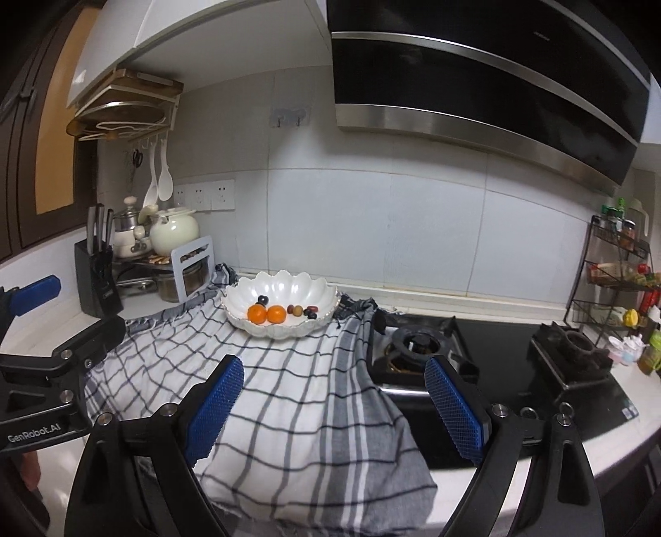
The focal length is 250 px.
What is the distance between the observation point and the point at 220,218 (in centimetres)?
71.0

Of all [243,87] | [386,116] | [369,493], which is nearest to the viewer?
[369,493]

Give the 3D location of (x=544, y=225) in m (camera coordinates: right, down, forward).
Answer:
(0.622, -0.173, 0.546)

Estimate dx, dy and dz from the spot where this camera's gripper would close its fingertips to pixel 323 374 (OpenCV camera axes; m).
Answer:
(-0.020, 0.128, 0.311)

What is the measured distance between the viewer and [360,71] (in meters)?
0.379

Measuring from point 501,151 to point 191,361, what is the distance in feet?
2.822

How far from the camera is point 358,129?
535 mm

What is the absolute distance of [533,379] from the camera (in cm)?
38.9

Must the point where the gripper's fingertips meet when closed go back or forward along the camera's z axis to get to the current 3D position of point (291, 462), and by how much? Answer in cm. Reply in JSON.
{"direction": "forward", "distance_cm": 14.0}

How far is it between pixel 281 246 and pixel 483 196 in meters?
0.579

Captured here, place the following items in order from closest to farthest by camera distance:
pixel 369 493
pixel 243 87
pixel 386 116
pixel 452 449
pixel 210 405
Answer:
pixel 210 405, pixel 369 493, pixel 452 449, pixel 386 116, pixel 243 87

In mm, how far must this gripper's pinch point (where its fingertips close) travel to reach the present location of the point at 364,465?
237

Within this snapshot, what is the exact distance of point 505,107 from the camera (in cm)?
35.8

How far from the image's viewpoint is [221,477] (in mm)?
228

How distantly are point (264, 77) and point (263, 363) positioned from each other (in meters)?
0.743

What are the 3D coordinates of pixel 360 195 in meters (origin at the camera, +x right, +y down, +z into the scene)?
(0.066, -0.228, 0.625)

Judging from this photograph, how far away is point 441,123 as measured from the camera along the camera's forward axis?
430 millimetres

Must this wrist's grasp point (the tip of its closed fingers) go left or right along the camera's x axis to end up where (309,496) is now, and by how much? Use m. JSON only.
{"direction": "left", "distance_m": 0.031}

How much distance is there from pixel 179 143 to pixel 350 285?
0.729 m

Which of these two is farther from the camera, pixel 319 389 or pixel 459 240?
pixel 459 240

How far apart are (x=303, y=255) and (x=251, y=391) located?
424mm

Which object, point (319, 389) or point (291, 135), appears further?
point (291, 135)

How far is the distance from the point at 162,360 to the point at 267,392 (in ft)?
0.785

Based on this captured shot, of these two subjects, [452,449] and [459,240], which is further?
[459,240]

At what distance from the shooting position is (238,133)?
0.602 meters

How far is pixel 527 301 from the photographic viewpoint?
2.090 feet

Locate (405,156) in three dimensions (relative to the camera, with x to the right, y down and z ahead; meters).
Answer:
(0.179, -0.320, 0.565)
